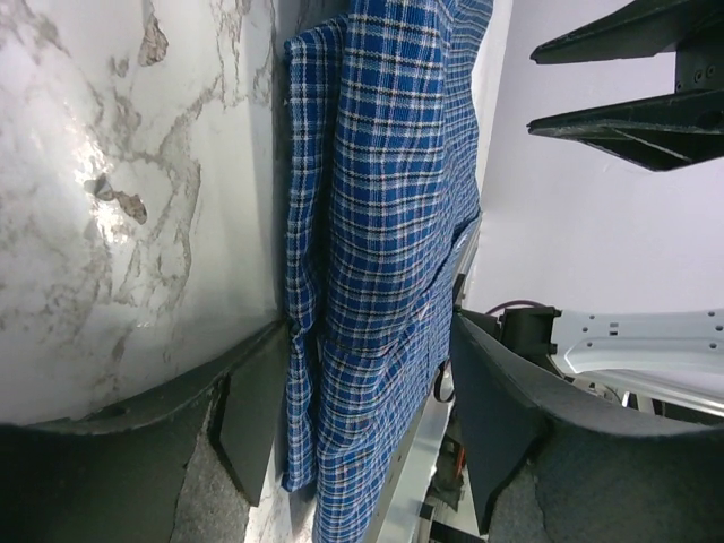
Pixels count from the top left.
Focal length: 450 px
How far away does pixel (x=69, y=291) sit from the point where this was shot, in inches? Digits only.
3.0
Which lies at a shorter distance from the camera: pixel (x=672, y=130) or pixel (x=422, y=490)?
pixel (x=672, y=130)
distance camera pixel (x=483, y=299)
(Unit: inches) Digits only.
36.0
